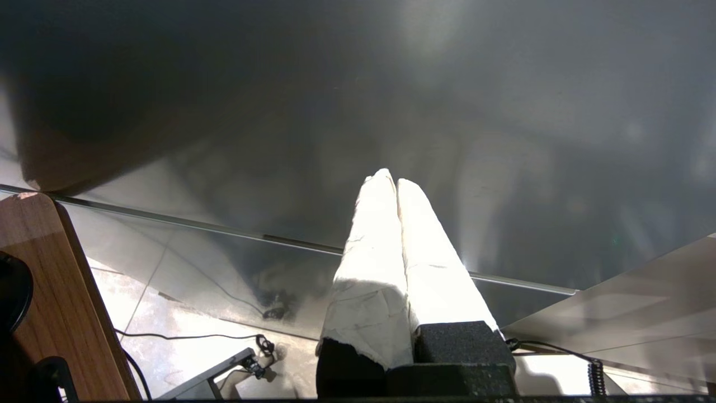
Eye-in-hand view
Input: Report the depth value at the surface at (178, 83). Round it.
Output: 18 cm
